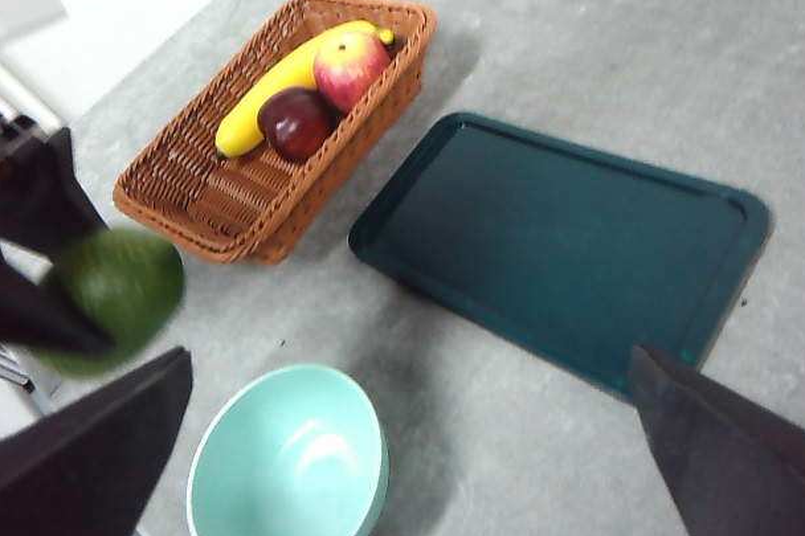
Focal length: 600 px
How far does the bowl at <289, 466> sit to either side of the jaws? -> 0.079 meters to the left to line up with the bowl at <289, 466>.
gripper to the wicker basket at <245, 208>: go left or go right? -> left
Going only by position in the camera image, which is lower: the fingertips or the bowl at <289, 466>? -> The bowl at <289, 466> is lower in the camera image.
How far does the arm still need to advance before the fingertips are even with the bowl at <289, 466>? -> About 0.201 meters, forward only.
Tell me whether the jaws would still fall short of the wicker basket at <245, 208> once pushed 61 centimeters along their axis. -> no
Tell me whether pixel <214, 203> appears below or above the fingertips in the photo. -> Pixel <214, 203> appears above the fingertips in the photo.
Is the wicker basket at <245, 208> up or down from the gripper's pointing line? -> For pointing at the wicker basket at <245, 208>, the required vertical shift in the gripper frame is down.
